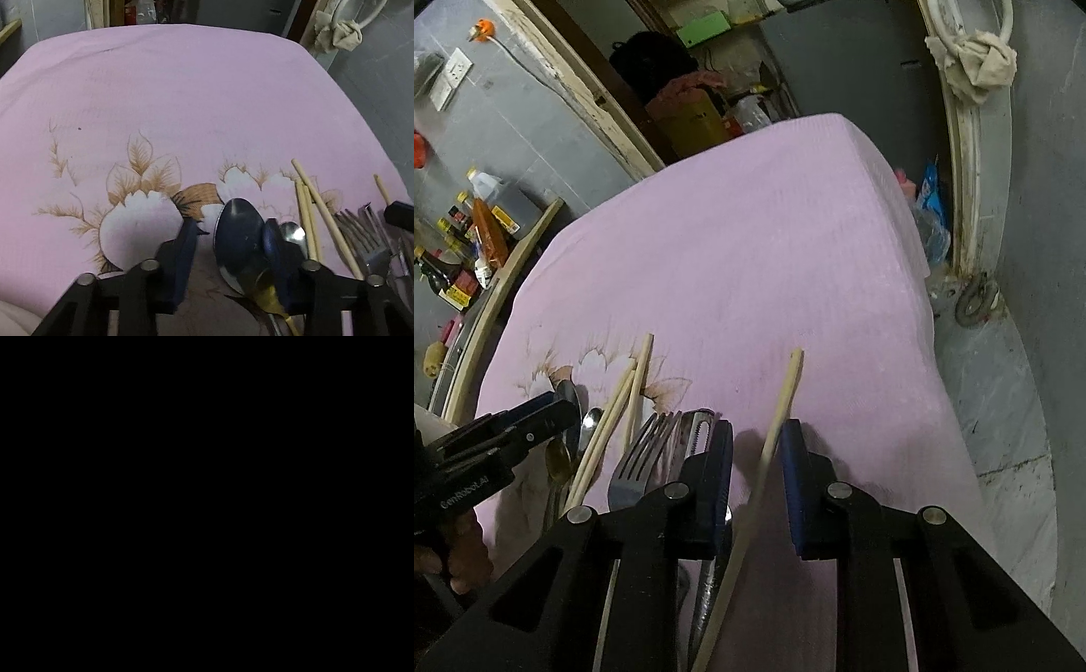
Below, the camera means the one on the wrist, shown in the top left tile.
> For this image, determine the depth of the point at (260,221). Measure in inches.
From the viewpoint of this photo, the point at (260,221) is 4.5 inches away.
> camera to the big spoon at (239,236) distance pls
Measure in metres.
The big spoon at (239,236) sits 0.110 metres from the camera.
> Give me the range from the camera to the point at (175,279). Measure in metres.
The distance between the lens and the point at (175,279) is 0.075 metres.
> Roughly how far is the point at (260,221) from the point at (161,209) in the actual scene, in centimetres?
The distance separating the point at (260,221) and the point at (161,209) is roughly 5.6 centimetres.
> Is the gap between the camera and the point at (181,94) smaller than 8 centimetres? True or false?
False.
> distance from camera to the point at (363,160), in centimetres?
In camera coordinates, the point at (363,160) has a depth of 18.2 centimetres.
